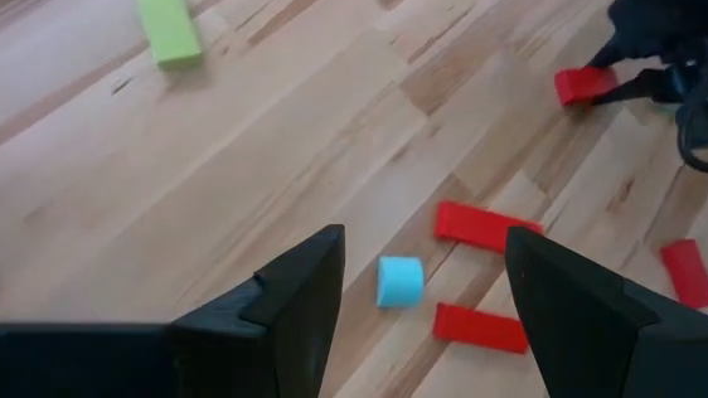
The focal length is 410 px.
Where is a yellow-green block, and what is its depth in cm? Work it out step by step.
Location: (168, 24)
Edge pixels: (146, 32), (190, 17)
Size in pixels = sqrt((190 - 146)**2 + (32 - 17)**2) = 46 px
Physical size ~ 3.1 cm
Distance = focal length * physical size / size in pixels = 410 * 3.1 / 46 = 27.6 cm
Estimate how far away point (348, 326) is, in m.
0.29
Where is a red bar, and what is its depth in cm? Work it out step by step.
Location: (470, 226)
Edge pixels: (482, 247), (491, 213)
Size in pixels = sqrt((491 - 482)**2 + (247 - 213)**2) = 35 px
Physical size ~ 2.8 cm
Distance = focal length * physical size / size in pixels = 410 * 2.8 / 35 = 32.8 cm
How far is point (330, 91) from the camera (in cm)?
32.1
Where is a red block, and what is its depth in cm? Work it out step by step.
Location: (466, 326)
Edge pixels: (479, 345), (484, 314)
Size in pixels = sqrt((484 - 479)**2 + (345 - 314)**2) = 31 px
Physical size ~ 2.3 cm
Distance = focal length * physical size / size in pixels = 410 * 2.3 / 31 = 30.4 cm
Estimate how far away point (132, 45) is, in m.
0.28
